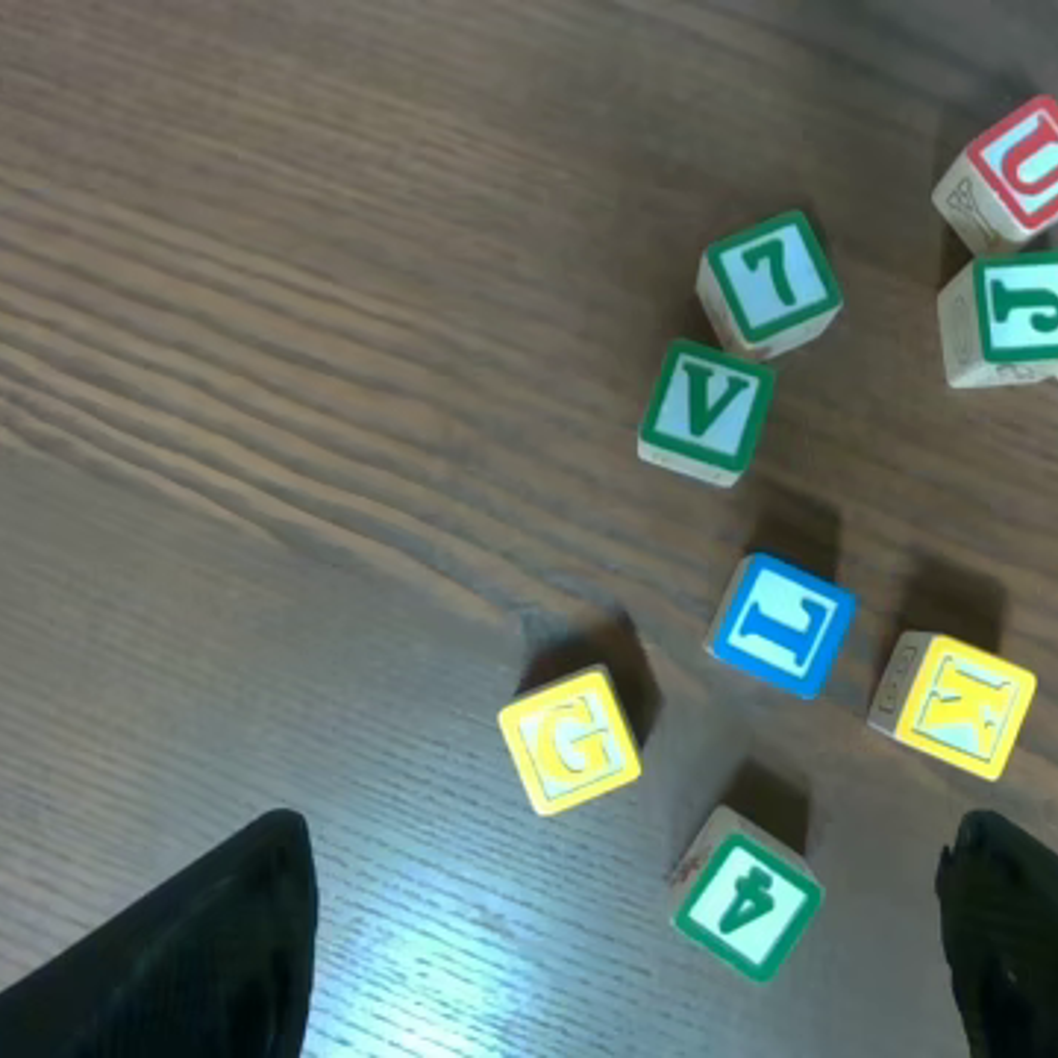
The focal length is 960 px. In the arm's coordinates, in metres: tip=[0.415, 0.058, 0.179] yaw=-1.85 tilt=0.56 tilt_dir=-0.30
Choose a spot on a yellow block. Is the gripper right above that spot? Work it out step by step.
Yellow block: at (565, 721)
Spot straight below the gripper: (607, 722)
Gap right in the picture ~ -0.010 m
Gap up in the picture ~ 0.000 m
Picture right, in the arm's axes = (cos(yaw), sin(yaw)) = (cos(-1.85), sin(-1.85)) = (-0.276, -0.961)
Picture up, in the arm's axes = (-sin(yaw), cos(yaw)) = (0.961, -0.276)
Move = gap right * picture right + gap up * picture up = -0.010 * (-0.276, -0.961) + 0.000 * (0.961, -0.276) = (0.003, 0.010) m
New position = tip + move = (0.415, 0.058) + (0.003, 0.010) = (0.418, 0.068) m
Length of the move = sqrt(0.003**2 + 0.010**2) = 0.010 m
Lined up (within 0.02 m)? 0.010 < 0.02, so yes
